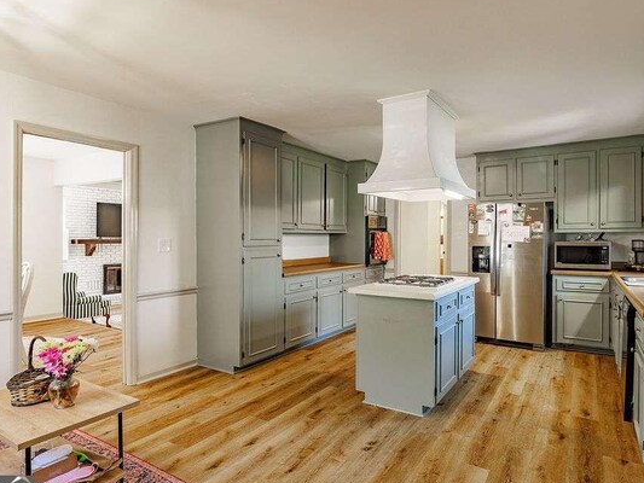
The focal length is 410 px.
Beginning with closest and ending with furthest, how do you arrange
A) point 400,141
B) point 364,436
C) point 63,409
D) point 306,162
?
point 63,409
point 364,436
point 400,141
point 306,162

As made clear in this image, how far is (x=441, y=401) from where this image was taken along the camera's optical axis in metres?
3.19

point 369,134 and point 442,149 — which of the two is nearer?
point 442,149

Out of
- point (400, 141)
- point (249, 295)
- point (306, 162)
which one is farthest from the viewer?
point (306, 162)

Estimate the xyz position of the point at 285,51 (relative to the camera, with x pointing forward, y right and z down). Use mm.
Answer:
(2517, -215, -1146)

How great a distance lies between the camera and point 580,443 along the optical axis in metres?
2.49

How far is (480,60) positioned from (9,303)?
3.51 metres

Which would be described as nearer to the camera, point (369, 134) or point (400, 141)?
point (400, 141)

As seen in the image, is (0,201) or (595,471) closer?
(595,471)

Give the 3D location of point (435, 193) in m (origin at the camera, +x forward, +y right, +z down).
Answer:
(3.37, 0.94, -0.39)

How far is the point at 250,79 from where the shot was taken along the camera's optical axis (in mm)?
2961

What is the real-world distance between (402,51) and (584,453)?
2.63 m

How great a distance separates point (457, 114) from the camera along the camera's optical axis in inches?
143

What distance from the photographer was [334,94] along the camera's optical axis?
3.23m

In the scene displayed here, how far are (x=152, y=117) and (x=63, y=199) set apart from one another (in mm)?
3979

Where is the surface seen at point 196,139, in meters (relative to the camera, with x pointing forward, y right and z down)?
(4.22, -1.25, -1.02)

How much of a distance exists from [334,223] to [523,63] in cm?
343

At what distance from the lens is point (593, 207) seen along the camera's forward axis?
449 centimetres

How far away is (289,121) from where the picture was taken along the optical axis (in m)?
4.00

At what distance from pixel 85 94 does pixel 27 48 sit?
0.79 meters

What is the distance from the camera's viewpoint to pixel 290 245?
554 centimetres

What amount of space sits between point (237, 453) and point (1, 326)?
1.83 m

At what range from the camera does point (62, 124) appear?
322 centimetres
